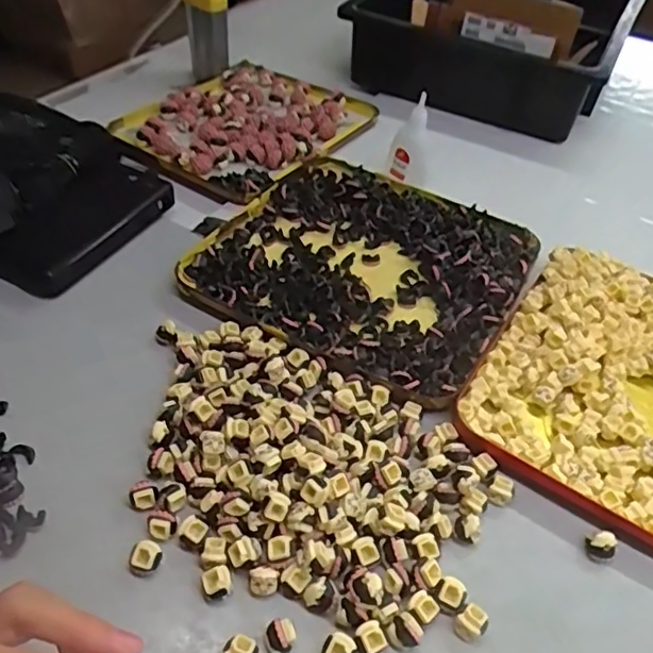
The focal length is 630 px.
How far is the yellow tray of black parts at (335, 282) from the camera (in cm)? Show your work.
Edge pixels: (207, 236), (484, 355)
Actual span ≈ 25.2 cm
Span in pixels = √((484 - 207)² + (355 - 236)²) = 301 px
Depth = focal length · actual span / span in pixels = 630 · 25.2 / 301 = 52.7 cm
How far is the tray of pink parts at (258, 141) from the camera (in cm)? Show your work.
Edge pixels: (107, 129), (378, 110)
Actual span ≈ 29.8 cm
Span in pixels = √((378 - 107)² + (129 - 110)²) = 272 px
Depth = focal length · actual span / span in pixels = 630 · 29.8 / 272 = 69.0 cm
